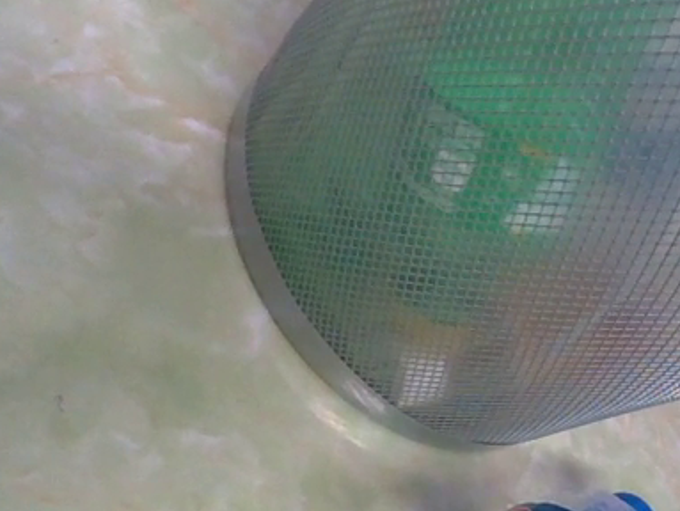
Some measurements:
The camera's distance to the spot at pixel column 107, row 313 comes out to 23.2 cm.
The camera's distance to the spot at pixel column 233, row 18 is greater than its distance to the spot at pixel column 197, row 304 by 7.8 cm.
From the look of it, the spot at pixel column 192, row 231 is 26.5 cm from the camera.
The spot at pixel column 36, row 142 appears at a camera distance of 24.5 cm.
From where the picture was taken, the spot at pixel column 18, row 125 is about 24.4 cm away.
The spot at pixel column 261, row 203 has a depth from the camera of 26.1 cm.
The straight-line distance between the spot at pixel column 261, row 203 and the spot at pixel column 18, row 125 is 8.2 cm.
